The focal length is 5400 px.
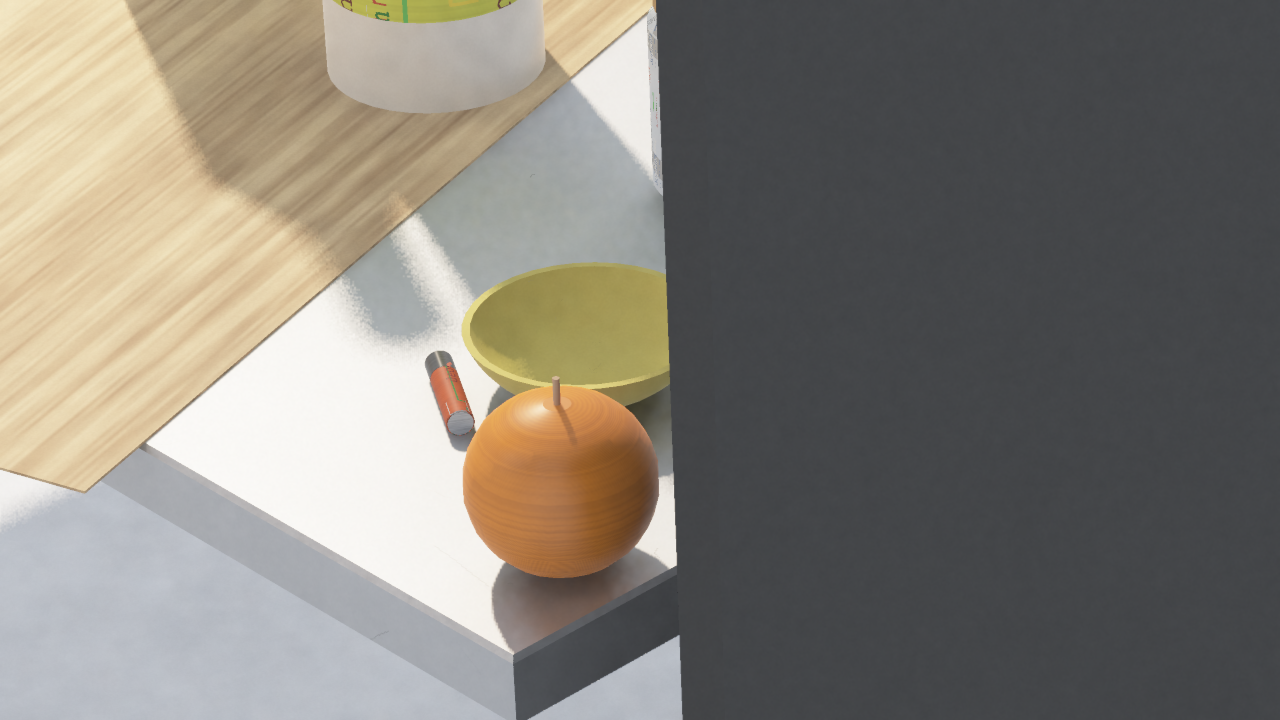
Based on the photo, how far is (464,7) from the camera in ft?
6.932

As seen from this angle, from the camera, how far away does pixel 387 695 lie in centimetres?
287.4

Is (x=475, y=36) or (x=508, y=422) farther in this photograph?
(x=475, y=36)

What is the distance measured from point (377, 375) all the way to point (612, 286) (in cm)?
9.3

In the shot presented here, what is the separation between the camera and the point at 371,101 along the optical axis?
7.021 ft

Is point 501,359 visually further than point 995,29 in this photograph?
Yes

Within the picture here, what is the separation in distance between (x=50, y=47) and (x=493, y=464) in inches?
17.88

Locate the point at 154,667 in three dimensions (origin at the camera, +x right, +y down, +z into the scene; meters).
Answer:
(-0.261, 0.165, 2.904)

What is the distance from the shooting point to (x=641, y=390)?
1.915 meters

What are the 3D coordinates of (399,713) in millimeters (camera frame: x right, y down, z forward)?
(-127, 187, 2859)

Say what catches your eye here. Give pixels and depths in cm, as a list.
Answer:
- battery [449, 393]: 193.2 cm

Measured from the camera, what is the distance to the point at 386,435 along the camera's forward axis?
6.327ft

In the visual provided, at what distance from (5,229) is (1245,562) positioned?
504mm

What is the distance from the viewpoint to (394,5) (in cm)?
211.2

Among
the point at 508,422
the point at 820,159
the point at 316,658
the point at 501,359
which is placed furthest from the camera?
the point at 316,658

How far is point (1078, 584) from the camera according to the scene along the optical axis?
5.958ft

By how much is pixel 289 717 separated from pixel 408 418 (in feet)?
3.090

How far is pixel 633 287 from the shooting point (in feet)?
6.488
